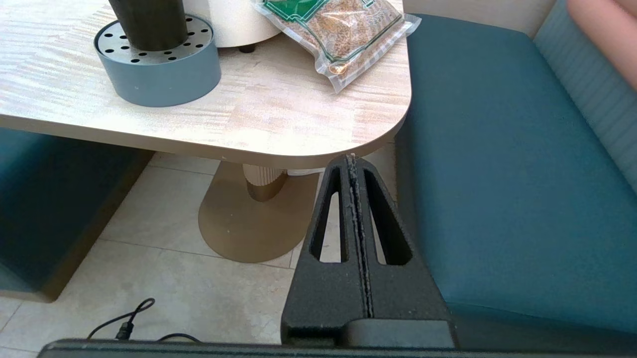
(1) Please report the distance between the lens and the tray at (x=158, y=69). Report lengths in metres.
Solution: About 0.303 metres.
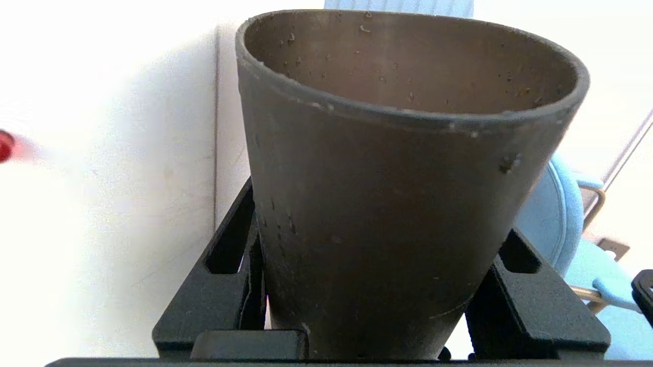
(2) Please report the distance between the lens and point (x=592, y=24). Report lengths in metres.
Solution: About 0.907 metres.
